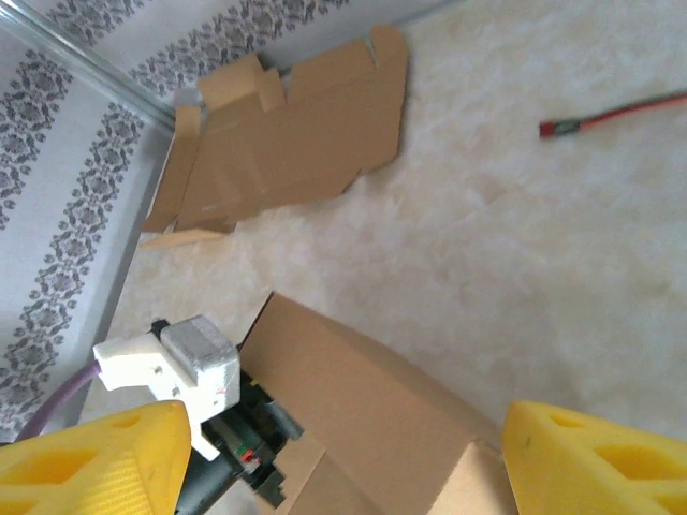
which one closer to camera, the spot at (27,118) or the spot at (660,355)? Answer: The spot at (660,355)
For the log: distance between the spot at (90,33) and the spot at (27,118)? Answer: 17.0 centimetres
How distant is the spot at (32,476) from the spot at (628,131)? Answer: 39.5 centimetres
